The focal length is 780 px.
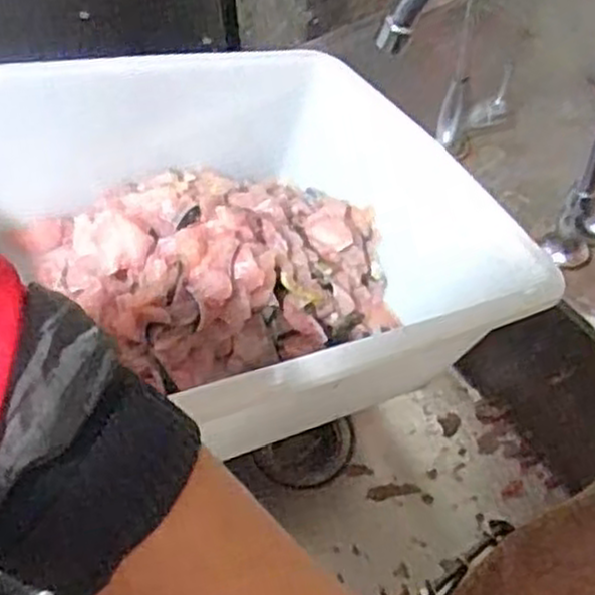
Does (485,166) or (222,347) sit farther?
(485,166)

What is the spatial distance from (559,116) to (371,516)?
45.5cm

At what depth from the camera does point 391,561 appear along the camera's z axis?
0.817 metres

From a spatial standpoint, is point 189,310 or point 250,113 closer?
point 189,310

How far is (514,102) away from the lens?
0.788m

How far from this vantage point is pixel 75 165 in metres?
0.810

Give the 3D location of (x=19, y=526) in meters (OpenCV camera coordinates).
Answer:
(-0.099, 0.081, 0.278)

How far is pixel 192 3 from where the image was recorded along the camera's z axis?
3.565ft

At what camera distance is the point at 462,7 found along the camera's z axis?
0.861m

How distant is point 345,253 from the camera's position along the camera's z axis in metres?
0.781

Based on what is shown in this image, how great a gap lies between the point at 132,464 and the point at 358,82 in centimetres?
62.5

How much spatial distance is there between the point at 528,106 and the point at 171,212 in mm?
377

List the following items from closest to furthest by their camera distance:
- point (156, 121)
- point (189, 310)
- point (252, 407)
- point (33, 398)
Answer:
point (33, 398) < point (252, 407) < point (189, 310) < point (156, 121)

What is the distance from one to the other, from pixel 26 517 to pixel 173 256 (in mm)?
388

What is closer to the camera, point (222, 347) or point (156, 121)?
point (222, 347)

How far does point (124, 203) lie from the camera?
0.702m

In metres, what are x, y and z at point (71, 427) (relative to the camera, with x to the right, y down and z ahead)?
(-0.078, 0.045, 0.271)

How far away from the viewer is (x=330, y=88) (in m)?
0.830

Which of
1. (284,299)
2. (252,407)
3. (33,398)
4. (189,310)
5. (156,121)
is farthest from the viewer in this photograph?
(156,121)

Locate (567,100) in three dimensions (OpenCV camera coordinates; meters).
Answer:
(0.271, -0.198, 0.792)

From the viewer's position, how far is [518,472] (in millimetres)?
845

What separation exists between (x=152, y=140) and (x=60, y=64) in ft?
0.452

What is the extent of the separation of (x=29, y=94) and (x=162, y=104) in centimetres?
12.8
